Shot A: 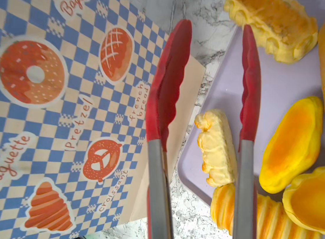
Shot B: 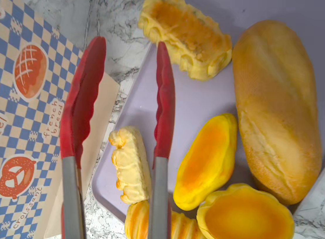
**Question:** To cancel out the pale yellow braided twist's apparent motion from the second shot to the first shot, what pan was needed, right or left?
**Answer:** right

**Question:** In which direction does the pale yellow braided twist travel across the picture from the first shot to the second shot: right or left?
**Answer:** left

